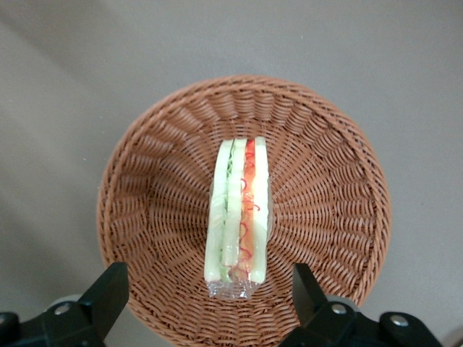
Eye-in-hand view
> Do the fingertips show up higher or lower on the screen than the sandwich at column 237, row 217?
lower
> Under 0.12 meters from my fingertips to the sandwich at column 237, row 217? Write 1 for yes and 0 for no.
1
